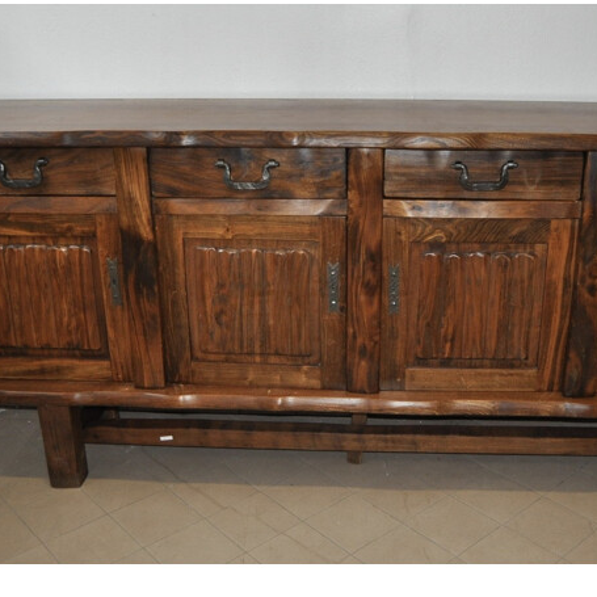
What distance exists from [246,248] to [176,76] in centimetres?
77

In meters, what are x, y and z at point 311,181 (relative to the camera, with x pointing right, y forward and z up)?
(0.03, 2.08, 0.30)

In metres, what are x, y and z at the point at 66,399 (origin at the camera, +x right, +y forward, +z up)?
(-0.65, 2.36, -0.28)

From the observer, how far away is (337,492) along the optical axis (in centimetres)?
242

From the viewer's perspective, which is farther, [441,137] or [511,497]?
[511,497]

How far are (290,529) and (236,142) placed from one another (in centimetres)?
106

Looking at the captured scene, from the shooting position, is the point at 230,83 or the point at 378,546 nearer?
the point at 378,546

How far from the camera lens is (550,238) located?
207 centimetres

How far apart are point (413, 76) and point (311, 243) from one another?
0.75 meters

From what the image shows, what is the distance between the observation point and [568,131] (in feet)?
6.49

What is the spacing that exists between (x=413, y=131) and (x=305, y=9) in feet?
2.48

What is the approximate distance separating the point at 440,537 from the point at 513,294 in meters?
0.69

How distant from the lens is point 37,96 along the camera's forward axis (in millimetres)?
2714

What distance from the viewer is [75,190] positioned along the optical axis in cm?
217

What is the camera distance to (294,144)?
202 cm

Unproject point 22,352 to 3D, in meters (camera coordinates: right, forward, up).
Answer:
(-0.77, 2.37, -0.15)

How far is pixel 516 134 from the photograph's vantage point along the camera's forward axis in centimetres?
196

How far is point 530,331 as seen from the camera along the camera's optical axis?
2.16 metres

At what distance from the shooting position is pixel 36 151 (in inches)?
84.2

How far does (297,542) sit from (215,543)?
8.6 inches

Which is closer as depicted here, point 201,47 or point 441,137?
point 441,137
